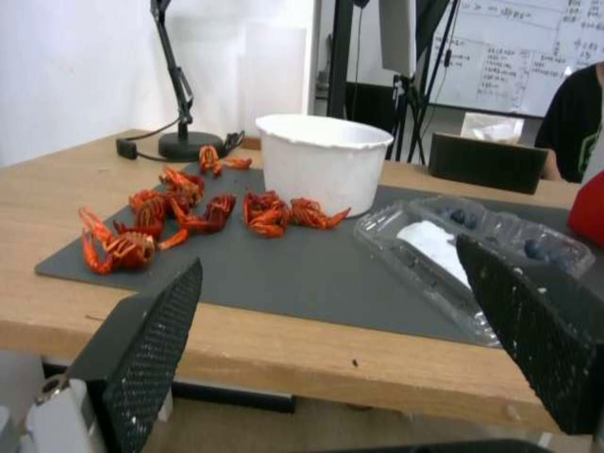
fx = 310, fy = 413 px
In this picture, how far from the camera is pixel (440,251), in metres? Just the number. 0.346
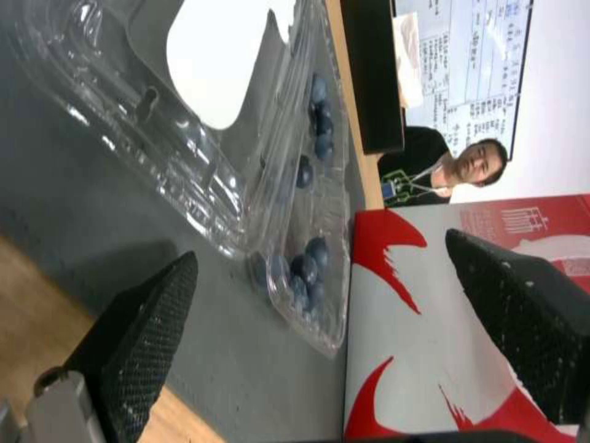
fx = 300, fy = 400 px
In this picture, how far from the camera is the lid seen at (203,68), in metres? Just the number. 0.106
